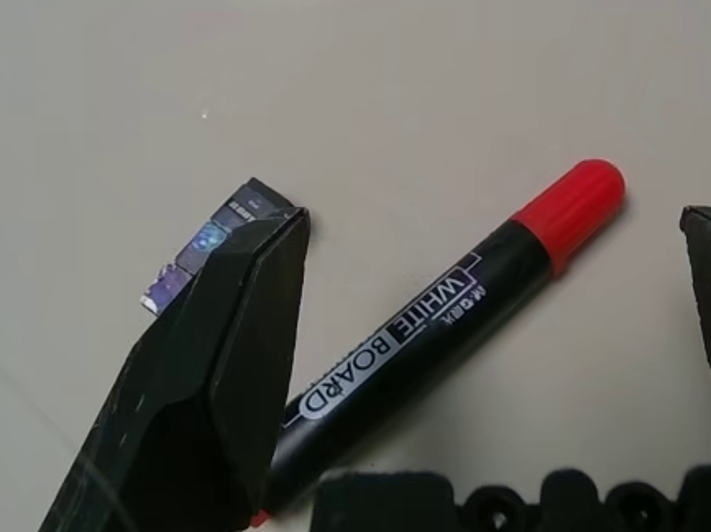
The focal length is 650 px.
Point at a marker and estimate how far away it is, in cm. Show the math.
Location: (529, 250)
Edge pixels: (404, 308), (449, 361)
Span in the image = √((449 - 404)² + (361 - 308)²) = 70 px
Actual span ≈ 1.6 cm
Depth = focal length × actual span / span in the image = 650 × 1.6 / 70 = 14.9 cm
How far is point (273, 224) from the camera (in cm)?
11.1
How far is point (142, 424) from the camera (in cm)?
7.1
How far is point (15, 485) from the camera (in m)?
0.153
